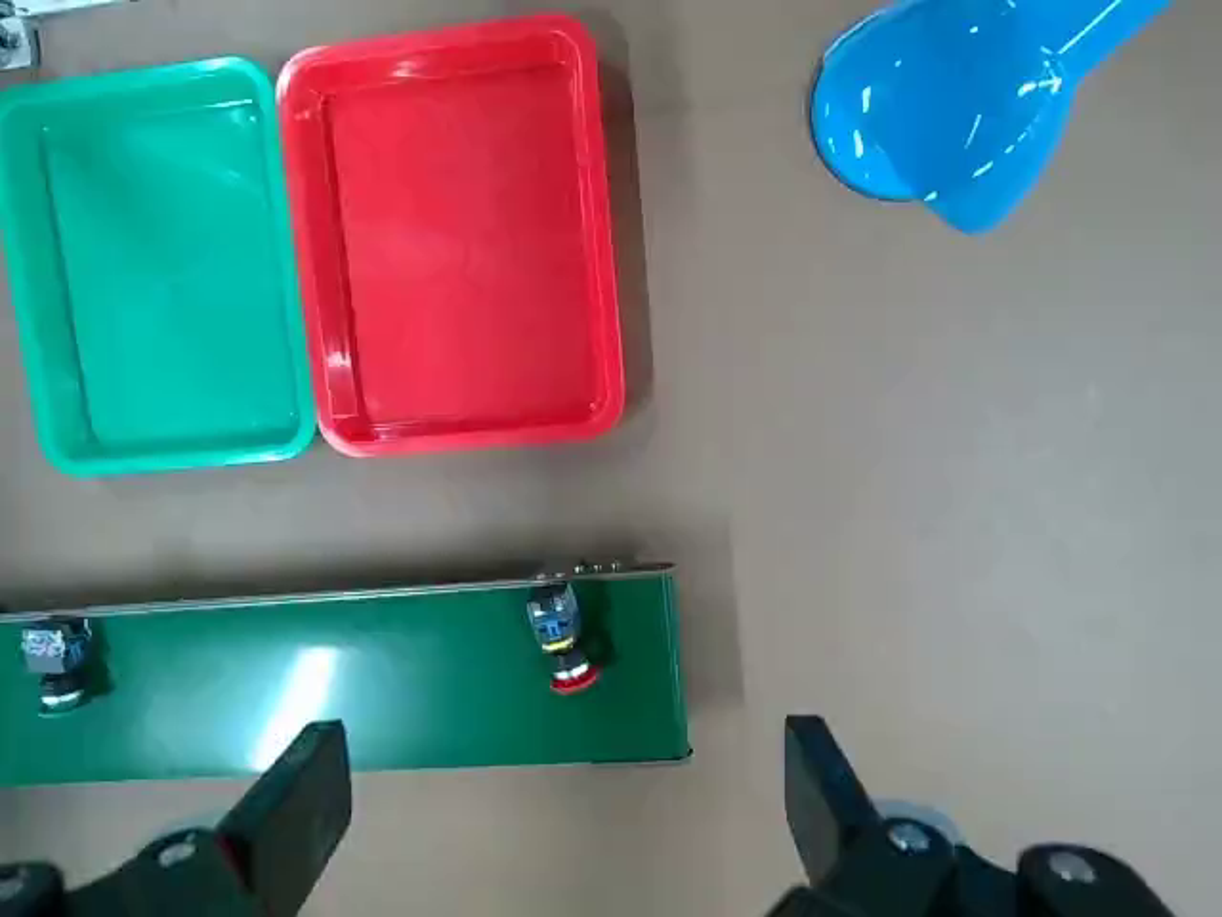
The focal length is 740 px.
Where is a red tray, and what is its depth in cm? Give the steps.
Location: (447, 151)
Edge pixels: (298, 259), (610, 221)
Size in pixels = sqrt((610 - 298)^2 + (259 - 221)^2) = 314 px
Real size ≈ 26.2 cm
Depth = focal length * real size / size in pixels = 740 * 26.2 / 314 = 61.7 cm
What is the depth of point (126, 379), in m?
0.669
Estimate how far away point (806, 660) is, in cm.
63.8
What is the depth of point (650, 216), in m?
0.608
